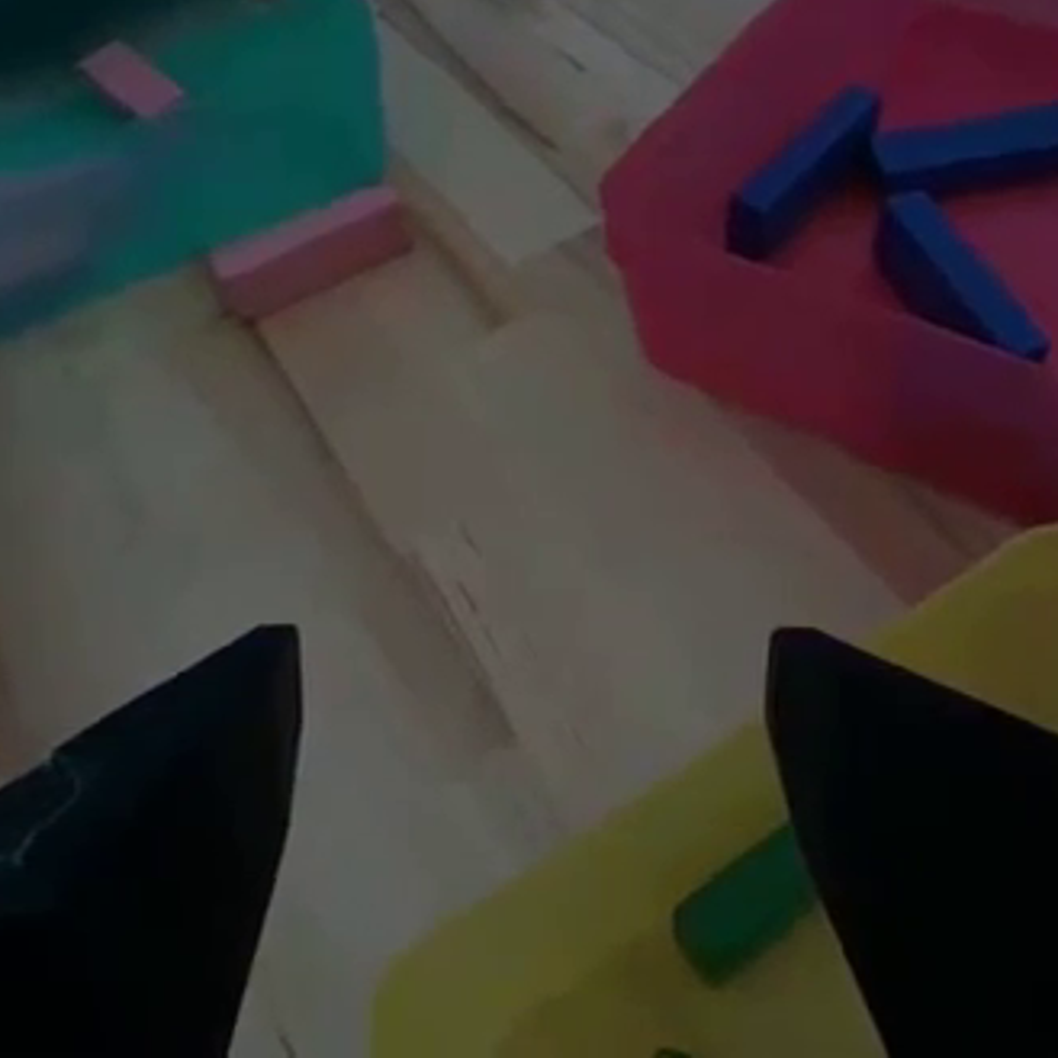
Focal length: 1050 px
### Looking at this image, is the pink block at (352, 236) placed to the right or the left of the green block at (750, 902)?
left

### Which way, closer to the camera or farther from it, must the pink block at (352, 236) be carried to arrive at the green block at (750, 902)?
closer

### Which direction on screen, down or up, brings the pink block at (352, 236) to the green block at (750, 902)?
down

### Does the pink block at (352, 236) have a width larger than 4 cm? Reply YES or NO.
NO

